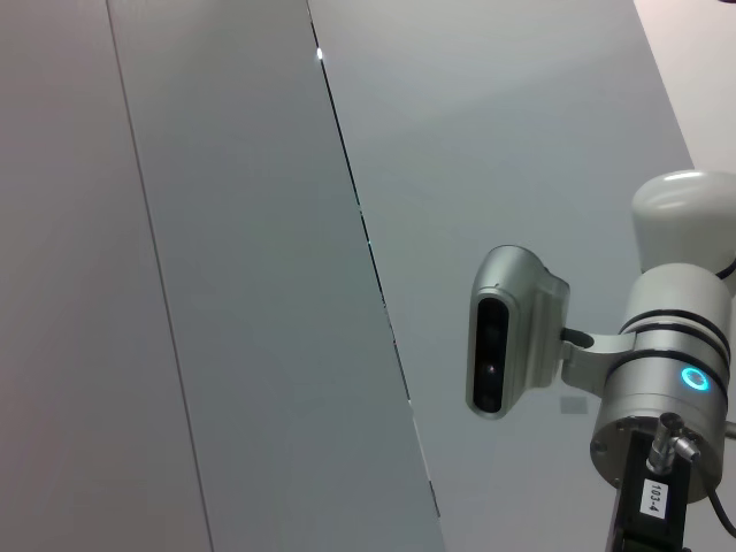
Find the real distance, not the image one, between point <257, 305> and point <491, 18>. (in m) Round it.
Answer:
I'd say 0.46 metres.
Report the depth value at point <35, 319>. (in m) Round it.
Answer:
Maybe 0.46 metres.
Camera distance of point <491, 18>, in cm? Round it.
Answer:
Roughly 85 centimetres.
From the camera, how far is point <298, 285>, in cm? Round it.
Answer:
Estimated at 76 centimetres.
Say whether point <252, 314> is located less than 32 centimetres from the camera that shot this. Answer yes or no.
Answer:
no
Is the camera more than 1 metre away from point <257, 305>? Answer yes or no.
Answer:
no
